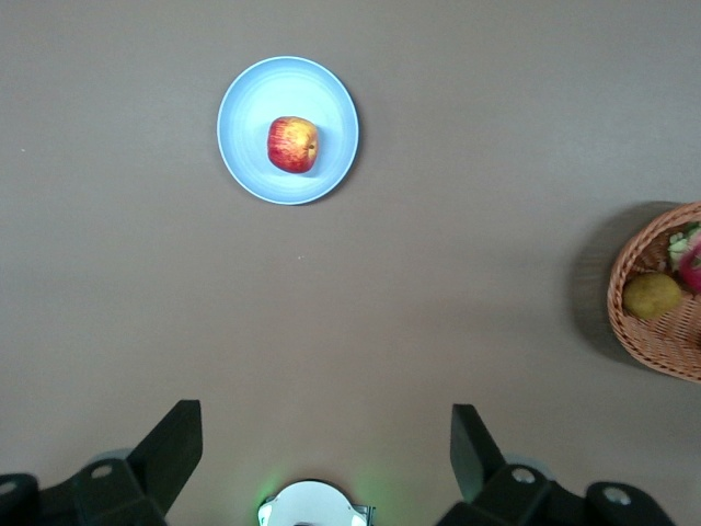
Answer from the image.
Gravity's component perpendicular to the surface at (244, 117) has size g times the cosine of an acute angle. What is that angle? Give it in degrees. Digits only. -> 17
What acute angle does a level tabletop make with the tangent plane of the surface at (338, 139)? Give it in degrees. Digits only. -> 12
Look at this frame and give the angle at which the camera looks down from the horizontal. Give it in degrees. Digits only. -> 78
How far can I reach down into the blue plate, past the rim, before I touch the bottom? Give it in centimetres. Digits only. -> 1.5
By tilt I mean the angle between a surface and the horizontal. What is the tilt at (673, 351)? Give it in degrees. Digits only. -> 40
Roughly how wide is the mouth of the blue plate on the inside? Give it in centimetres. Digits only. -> 18.7
